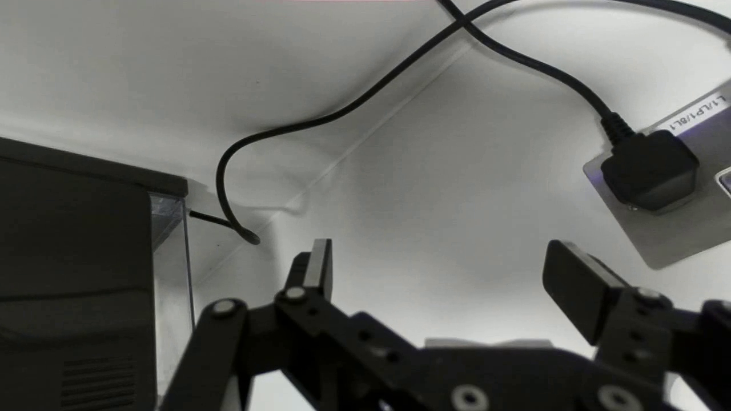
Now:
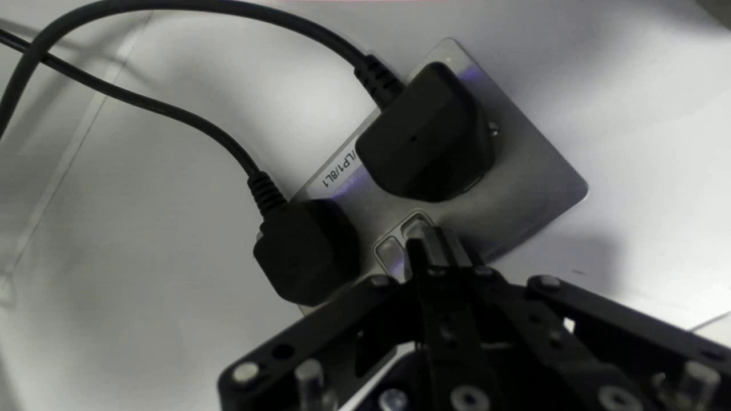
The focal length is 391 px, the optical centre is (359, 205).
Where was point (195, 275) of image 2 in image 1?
[504, 196]
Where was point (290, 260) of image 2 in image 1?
[645, 171]
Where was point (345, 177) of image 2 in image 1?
[696, 123]
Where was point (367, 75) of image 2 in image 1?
out of view
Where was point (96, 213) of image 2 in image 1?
[413, 147]
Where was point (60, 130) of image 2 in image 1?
[411, 84]
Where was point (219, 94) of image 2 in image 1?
[571, 62]
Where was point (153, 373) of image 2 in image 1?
[434, 270]
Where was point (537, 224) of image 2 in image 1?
out of view
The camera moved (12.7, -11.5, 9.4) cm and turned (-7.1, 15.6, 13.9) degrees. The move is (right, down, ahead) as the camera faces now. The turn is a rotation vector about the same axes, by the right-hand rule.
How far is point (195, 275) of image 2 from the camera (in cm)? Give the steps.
In image 1: (504, 196)
Lens distortion: small
Without the rotation = (504, 196) rotated by (7.1, -15.6, -13.9) degrees = (382, 129)
Disparity in x = 382 - 195 = 187 px
Pixels from centre = 382 - 359 = 23 px
Depth = (focal length * move right - pixels from centre * move ahead) / disparity = (391 * 12.7 - 23 * 9.4) / 187 = (4965.7 - 216.2) / 187 = 4749.5 / 187 = 25.4 cm
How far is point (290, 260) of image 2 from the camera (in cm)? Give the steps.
In image 1: (645, 171)
Lens distortion: small
Without the rotation = (645, 171) rotated by (7.1, -15.6, -13.9) degrees = (492, 81)
Disparity in x = 492 - 290 = 202 px
Pixels from centre = 492 - 359 = 133 px
Depth = (focal length * move right - pixels from centre * move ahead) / disparity = (391 * 12.7 - 133 * 9.4) / 202 = (4965.7 - 1250.2) / 202 = 3715.5 / 202 = 18.4 cm
